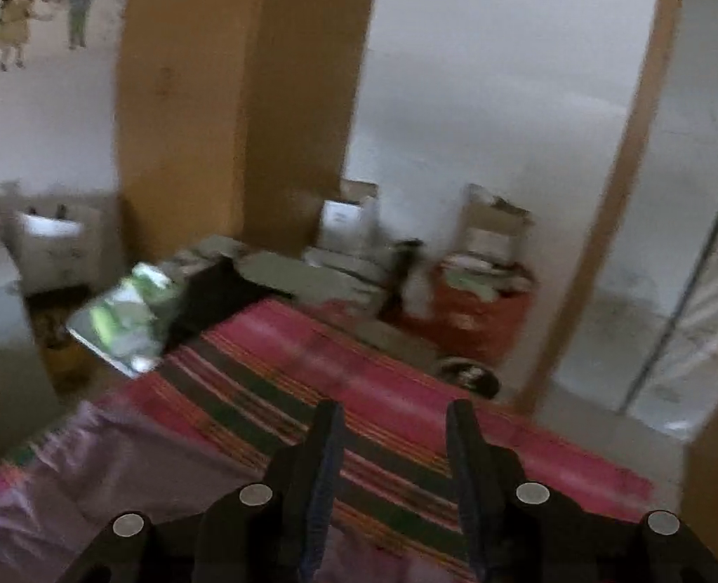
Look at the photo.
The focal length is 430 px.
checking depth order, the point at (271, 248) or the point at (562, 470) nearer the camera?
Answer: the point at (562, 470)
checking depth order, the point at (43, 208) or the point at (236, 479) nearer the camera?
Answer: the point at (236, 479)
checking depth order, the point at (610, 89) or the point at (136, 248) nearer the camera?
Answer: the point at (610, 89)
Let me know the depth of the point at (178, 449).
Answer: about 19.8 inches
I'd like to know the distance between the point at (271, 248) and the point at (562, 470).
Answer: about 46.4 inches
